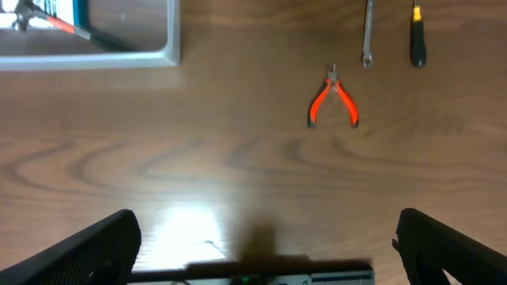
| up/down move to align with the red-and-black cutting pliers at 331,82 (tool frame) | down 4.2 cm |
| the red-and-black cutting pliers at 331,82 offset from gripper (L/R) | right 10.9 cm |
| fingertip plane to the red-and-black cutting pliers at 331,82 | 36.4 cm |
